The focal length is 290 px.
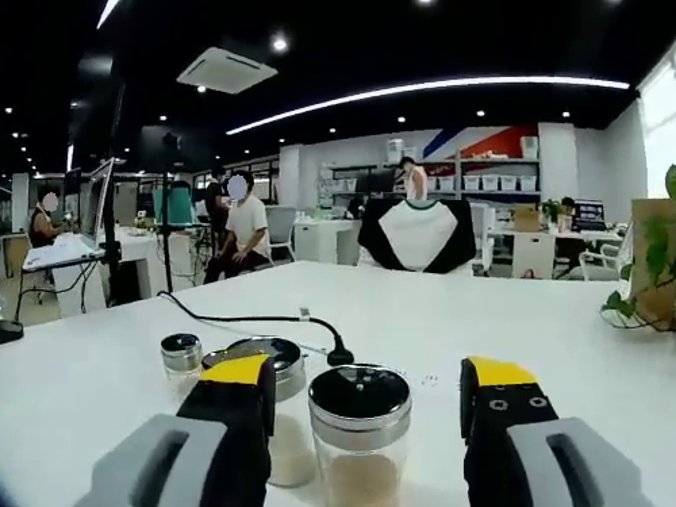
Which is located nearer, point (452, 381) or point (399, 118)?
point (452, 381)

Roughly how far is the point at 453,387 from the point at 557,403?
0.132 metres

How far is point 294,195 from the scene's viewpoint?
17.424 feet

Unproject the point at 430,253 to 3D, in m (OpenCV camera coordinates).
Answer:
(0.357, 0.003, 1.066)

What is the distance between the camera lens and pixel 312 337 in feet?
1.517

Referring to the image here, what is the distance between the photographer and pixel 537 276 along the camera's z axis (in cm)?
207.2

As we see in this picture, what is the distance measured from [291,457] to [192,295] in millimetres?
604

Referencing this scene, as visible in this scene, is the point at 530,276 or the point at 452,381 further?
the point at 530,276

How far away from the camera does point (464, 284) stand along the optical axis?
2.415ft

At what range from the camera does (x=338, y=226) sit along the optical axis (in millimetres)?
3676

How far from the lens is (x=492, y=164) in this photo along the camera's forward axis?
4.131 meters

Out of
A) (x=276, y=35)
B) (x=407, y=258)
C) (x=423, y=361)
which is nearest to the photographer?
(x=423, y=361)

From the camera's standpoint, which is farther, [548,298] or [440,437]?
[548,298]

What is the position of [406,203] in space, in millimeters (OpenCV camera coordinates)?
(286, -210, 1164)

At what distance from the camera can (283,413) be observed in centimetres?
16.1

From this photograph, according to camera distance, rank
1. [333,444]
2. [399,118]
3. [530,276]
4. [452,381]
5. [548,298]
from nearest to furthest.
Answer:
1. [333,444]
2. [452,381]
3. [548,298]
4. [530,276]
5. [399,118]

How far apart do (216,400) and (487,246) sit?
2.482 metres

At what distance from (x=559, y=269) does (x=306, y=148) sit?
489.7 cm

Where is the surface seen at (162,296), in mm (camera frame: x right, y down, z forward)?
(-454, 118, 633)

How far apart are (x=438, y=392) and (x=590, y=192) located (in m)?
5.057

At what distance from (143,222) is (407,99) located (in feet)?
13.725

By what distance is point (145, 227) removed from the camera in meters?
2.294

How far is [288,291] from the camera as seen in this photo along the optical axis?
0.735 m
